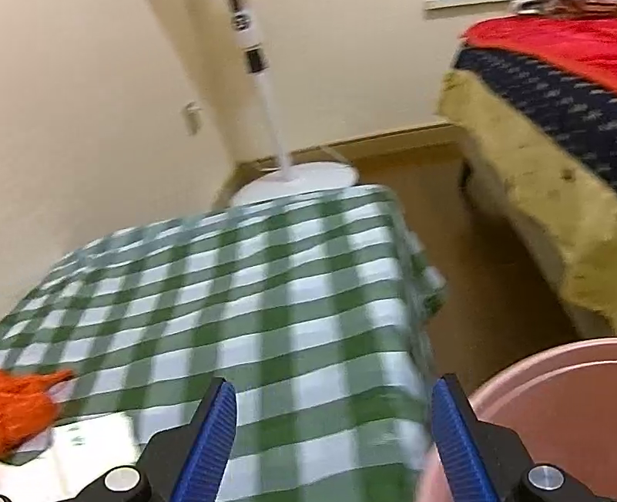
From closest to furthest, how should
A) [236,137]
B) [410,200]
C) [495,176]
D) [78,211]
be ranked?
[78,211], [495,176], [410,200], [236,137]

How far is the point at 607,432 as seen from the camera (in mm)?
281

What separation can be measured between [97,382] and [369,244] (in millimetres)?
275

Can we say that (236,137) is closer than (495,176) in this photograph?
No

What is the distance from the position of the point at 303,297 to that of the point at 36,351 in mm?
292

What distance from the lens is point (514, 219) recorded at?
764mm

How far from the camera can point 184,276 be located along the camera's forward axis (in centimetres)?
49.9

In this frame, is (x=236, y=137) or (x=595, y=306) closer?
(x=595, y=306)

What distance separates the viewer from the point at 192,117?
1.308 m

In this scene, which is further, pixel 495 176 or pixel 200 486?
pixel 495 176

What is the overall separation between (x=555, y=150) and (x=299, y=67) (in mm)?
1091

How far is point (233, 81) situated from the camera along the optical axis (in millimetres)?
1491

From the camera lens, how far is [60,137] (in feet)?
2.291

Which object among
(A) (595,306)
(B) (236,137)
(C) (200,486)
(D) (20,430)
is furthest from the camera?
(B) (236,137)

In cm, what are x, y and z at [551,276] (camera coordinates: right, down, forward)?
(34.2, 3.3, 60.5)

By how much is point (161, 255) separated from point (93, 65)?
0.527 meters

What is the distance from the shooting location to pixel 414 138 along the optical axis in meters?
1.559

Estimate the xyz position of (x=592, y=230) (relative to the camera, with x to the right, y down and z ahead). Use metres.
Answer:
(0.283, -0.024, 0.413)

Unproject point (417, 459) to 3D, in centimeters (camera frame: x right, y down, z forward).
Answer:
(6.0, 11.5, 24.0)

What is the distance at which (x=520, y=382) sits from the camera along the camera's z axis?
10.93 inches

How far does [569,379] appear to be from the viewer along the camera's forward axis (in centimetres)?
27.9

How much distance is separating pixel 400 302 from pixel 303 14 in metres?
1.281

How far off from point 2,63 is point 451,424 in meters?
0.741
